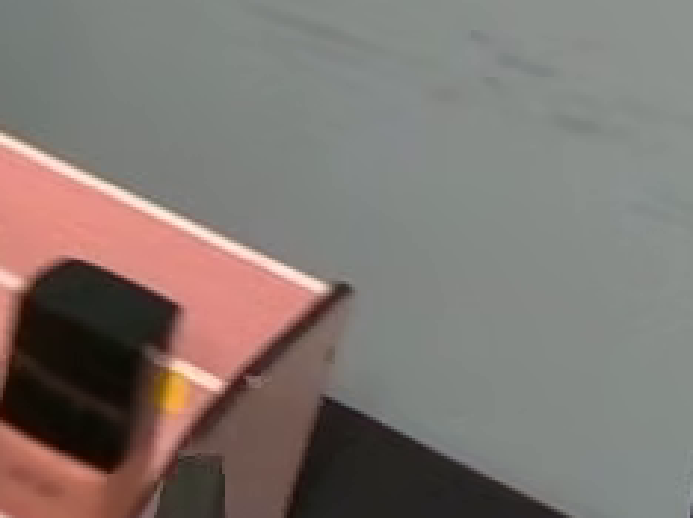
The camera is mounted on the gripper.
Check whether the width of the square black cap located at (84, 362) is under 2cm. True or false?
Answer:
false
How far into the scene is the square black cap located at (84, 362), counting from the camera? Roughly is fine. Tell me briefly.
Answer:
Along the camera's viewing axis, the square black cap located at (84, 362) is 0.29m out.
